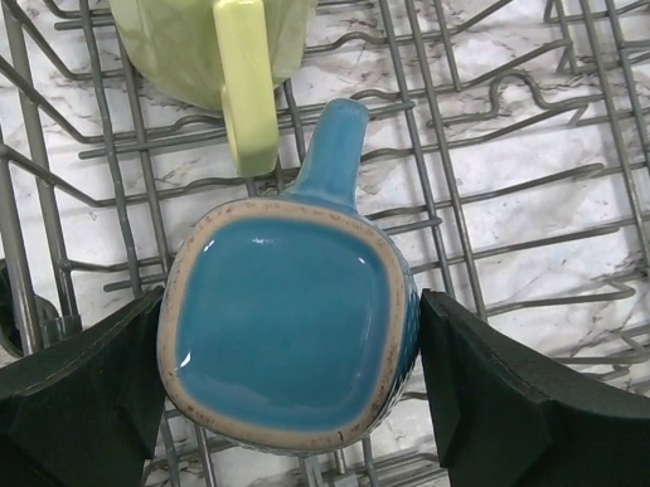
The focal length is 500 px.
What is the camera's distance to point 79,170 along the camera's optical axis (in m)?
0.220

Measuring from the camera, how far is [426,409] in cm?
24.0

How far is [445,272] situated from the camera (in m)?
0.244

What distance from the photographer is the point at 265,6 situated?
151 millimetres

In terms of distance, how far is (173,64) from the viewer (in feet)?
0.620

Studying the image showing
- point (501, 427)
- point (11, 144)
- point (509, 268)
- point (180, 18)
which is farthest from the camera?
point (509, 268)

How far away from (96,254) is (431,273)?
0.516ft

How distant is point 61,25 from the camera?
221 mm

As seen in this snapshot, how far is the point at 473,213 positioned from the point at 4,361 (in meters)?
0.228

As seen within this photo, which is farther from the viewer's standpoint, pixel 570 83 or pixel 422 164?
pixel 570 83

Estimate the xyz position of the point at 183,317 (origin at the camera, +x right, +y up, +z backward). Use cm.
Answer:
(-3.0, -1.6, -10.4)

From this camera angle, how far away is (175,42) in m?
0.170

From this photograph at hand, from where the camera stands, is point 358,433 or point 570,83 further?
point 570,83

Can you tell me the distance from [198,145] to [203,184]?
20 mm

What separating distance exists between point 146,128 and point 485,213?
0.562 ft

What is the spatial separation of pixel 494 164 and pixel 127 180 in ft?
0.596

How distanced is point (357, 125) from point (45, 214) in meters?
0.107

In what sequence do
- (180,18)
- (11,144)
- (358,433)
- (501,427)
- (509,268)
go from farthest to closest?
(509,268) → (11,144) → (180,18) → (358,433) → (501,427)

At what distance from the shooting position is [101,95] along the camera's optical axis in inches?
8.53

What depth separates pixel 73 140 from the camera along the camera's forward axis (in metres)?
0.221

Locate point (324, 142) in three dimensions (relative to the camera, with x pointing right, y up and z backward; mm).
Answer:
(0, 27, -135)

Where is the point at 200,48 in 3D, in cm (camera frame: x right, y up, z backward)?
(-4.2, 6.7, -16.7)

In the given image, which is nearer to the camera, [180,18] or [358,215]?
[358,215]
